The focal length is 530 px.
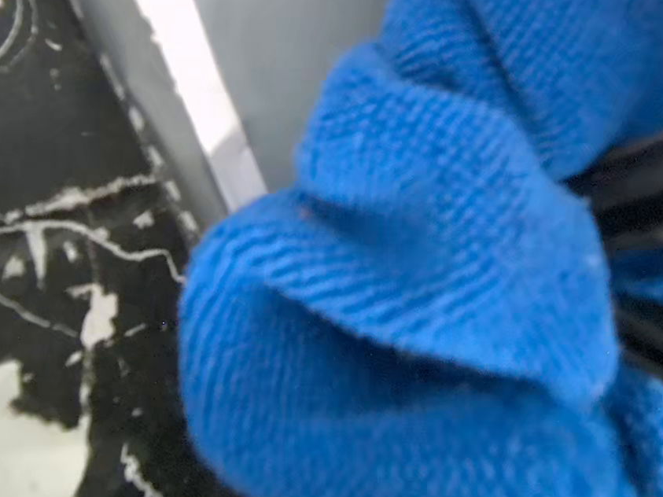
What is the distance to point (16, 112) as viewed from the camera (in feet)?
0.293

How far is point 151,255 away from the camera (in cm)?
9.9

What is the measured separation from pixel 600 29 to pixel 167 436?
93 mm

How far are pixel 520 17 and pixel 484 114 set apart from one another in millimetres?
15

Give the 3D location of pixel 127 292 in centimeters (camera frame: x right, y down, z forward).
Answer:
(-3.3, 0.6, 9.8)

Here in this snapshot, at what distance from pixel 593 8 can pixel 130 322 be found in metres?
0.087

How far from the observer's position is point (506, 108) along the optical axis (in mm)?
68

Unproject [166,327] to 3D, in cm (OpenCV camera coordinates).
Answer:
(-2.8, 1.2, 10.1)

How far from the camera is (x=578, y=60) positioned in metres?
0.063

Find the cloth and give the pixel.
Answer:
[488,180]

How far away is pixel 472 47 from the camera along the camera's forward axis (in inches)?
2.71

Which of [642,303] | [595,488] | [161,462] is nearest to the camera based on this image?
[595,488]

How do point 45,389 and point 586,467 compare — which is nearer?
point 586,467

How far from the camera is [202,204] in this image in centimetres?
9.6

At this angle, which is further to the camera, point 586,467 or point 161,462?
point 161,462

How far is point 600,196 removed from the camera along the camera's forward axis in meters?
0.069

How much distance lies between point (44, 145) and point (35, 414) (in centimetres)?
3.9

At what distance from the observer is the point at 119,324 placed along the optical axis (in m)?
0.098
